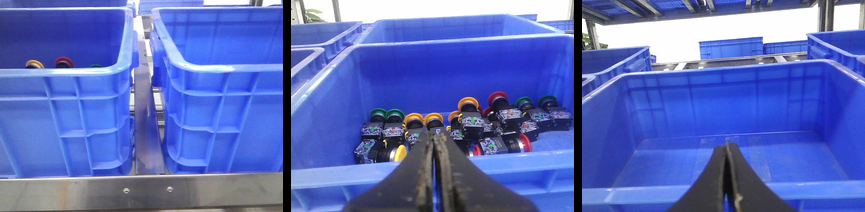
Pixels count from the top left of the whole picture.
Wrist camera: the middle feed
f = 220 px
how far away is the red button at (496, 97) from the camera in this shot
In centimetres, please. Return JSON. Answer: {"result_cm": 41.3}
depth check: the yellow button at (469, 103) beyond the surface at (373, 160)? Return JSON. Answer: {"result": true}
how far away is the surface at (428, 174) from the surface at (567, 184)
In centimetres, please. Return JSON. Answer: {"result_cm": 14.2}
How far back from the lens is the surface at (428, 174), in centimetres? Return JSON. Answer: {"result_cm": 8.1}
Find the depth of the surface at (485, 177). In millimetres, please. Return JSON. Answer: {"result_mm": 74}
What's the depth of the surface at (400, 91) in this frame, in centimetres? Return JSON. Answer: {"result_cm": 44.3}
